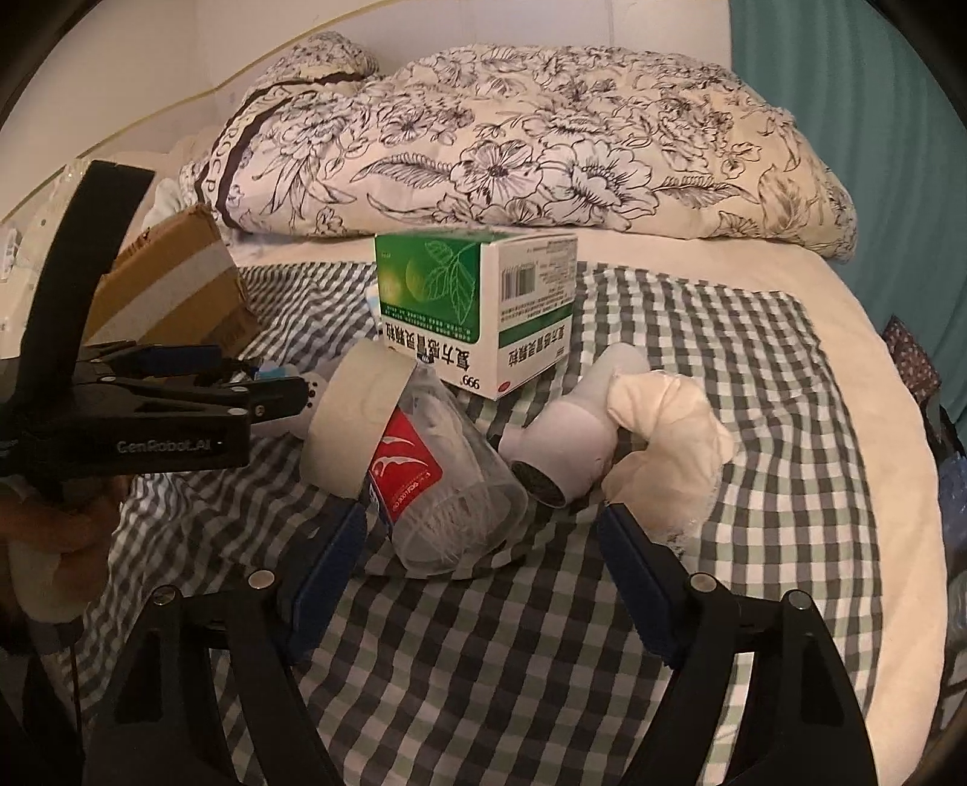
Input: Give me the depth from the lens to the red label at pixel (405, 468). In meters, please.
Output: Around 0.141 m.
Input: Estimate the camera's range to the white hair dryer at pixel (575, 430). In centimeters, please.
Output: Around 17.2 cm.
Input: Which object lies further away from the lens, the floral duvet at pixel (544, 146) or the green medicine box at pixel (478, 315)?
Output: The floral duvet.
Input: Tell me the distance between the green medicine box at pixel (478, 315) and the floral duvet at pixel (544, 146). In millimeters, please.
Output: Around 321 mm.
